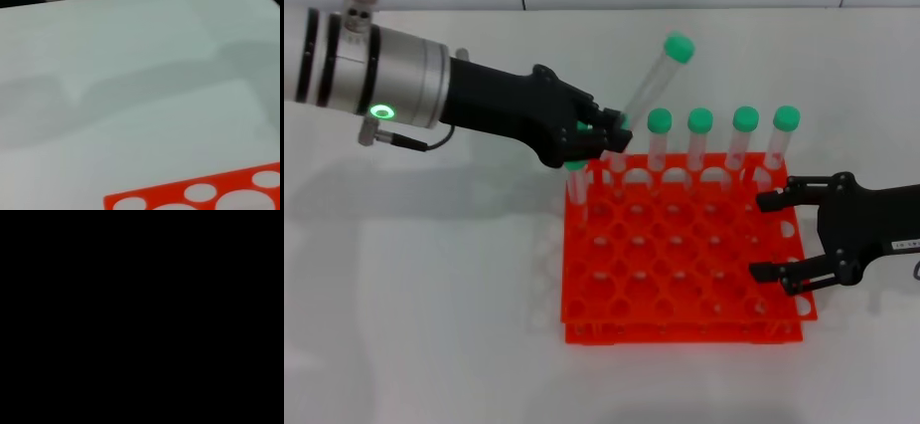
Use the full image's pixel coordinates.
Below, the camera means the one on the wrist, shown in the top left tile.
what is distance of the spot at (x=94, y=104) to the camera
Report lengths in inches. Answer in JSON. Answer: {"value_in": 22.1}
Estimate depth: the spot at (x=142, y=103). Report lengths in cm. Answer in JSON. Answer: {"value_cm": 55.7}
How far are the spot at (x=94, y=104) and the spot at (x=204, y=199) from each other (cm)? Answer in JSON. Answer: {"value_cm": 23.7}
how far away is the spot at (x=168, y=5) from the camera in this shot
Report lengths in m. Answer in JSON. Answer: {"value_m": 0.766}
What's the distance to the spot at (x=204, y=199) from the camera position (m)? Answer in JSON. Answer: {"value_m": 0.344}
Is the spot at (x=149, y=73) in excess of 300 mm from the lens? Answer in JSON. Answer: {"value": true}
